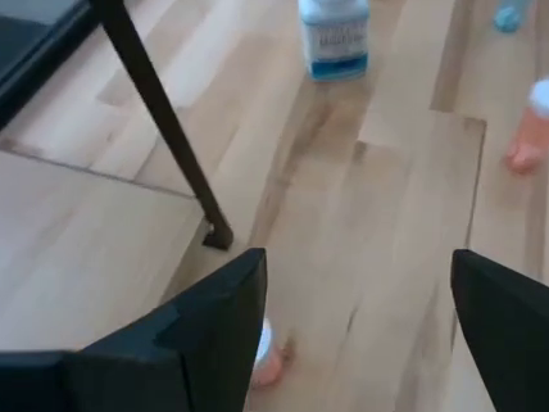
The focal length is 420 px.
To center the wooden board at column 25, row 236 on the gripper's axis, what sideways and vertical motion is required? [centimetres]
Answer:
The gripper should go 16.7 cm to the left and 4.0 cm down.
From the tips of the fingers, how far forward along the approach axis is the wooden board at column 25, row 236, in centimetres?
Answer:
9.8 cm from the fingertips.
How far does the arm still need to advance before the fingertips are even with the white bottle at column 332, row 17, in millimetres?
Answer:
210 mm forward.
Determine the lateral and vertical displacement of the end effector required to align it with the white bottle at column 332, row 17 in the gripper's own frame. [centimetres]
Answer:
To line the gripper up with the white bottle at column 332, row 17 in its own frame, it should move 0.4 cm to the left and 7.2 cm up.
